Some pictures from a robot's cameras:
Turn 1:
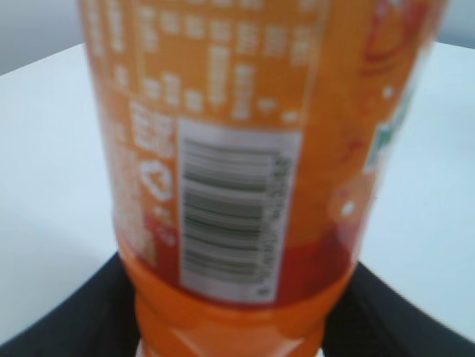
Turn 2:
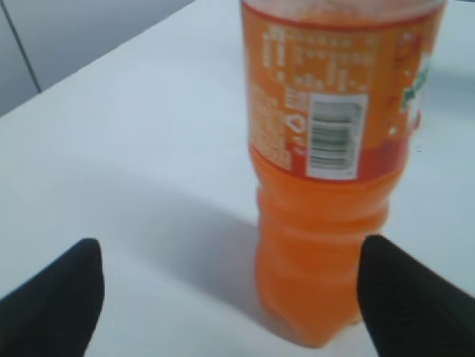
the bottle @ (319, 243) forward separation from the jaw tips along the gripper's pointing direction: 39 mm
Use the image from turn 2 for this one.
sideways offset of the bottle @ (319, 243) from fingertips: right by 37 mm
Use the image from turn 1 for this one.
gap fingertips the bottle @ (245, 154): 76 mm
